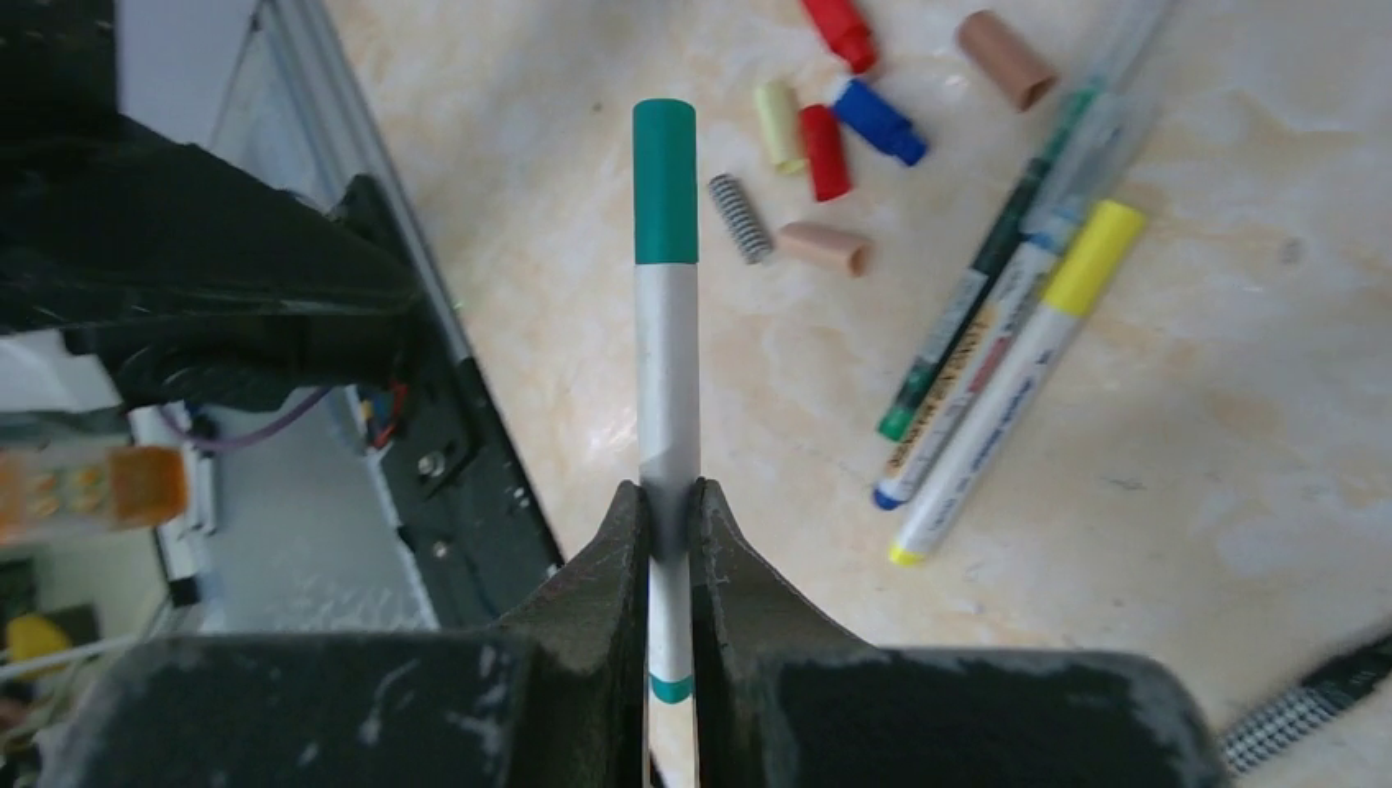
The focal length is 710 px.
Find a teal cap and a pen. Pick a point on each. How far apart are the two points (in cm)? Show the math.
Teal cap: at (663, 115), depth ≈ 13.0 cm
Pen: at (1108, 233), depth ≈ 18.4 cm
Difference in the image plane ≈ 11.4 cm
Depth difference = 18.4 − 13.0 = 5.4 cm
Straight-line distance = √(difference in the image plane² + depth difference²) = √(11.4² + 5.4²) = 12.6 cm
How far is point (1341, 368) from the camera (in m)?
0.164
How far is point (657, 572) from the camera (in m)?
0.095
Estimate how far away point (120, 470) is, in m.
0.638
